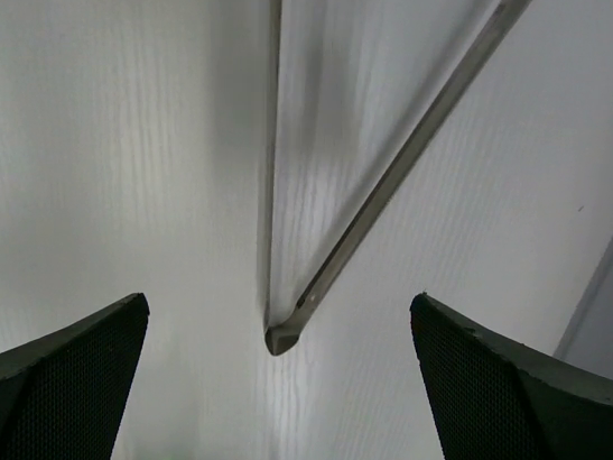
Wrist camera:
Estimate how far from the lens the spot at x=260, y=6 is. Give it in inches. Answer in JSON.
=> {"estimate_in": 7.3}
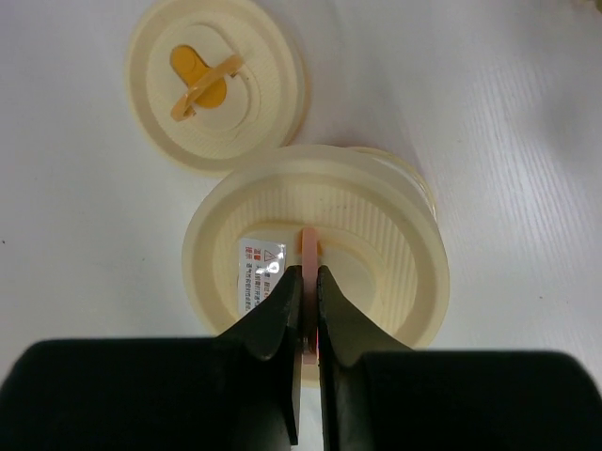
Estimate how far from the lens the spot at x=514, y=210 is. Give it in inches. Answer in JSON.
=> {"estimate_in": 11.3}
